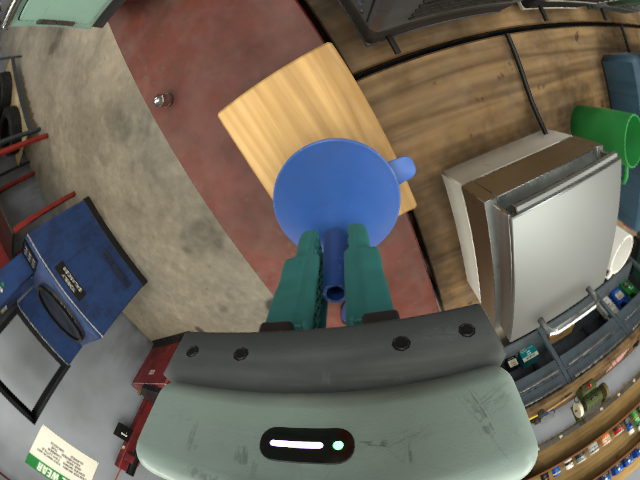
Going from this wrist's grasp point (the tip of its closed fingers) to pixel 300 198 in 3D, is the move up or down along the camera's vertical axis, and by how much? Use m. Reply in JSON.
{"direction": "up", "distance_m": 0.035}

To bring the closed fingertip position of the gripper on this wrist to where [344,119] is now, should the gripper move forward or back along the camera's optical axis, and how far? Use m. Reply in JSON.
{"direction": "forward", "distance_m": 0.071}

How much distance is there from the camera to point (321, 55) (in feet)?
0.636

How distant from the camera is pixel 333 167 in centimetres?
17.9

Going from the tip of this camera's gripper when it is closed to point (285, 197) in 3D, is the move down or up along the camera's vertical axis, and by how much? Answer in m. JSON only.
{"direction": "up", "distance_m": 0.039}

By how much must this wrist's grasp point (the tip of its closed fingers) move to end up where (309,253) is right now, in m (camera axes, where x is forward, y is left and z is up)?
(-0.028, 0.015, -0.002)

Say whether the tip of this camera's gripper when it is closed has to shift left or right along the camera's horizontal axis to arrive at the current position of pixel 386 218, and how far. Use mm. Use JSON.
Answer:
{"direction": "right", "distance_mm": 45}

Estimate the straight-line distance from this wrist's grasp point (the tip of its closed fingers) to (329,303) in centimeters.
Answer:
32.7

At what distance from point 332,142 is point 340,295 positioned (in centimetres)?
12.7

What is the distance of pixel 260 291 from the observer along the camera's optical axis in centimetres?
169.6

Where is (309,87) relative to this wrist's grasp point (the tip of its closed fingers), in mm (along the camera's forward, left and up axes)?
(58, 20, 152)

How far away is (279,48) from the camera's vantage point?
25.9cm

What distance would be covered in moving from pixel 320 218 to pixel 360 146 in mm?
74

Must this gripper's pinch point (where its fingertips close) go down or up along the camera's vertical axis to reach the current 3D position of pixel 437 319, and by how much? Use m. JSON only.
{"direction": "down", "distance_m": 0.017}

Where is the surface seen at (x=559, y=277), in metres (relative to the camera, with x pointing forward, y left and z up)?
(0.240, -0.345, -0.054)

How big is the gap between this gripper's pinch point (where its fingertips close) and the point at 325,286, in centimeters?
4.3

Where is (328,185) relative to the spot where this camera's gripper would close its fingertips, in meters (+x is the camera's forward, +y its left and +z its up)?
(0.019, 0.004, 0.043)

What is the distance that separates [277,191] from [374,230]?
89mm

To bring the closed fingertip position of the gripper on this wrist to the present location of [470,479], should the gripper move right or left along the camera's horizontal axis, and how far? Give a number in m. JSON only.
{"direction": "right", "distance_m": 0.016}

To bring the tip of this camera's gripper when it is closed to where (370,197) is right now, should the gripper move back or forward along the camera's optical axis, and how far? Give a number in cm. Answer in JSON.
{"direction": "forward", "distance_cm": 2.5}
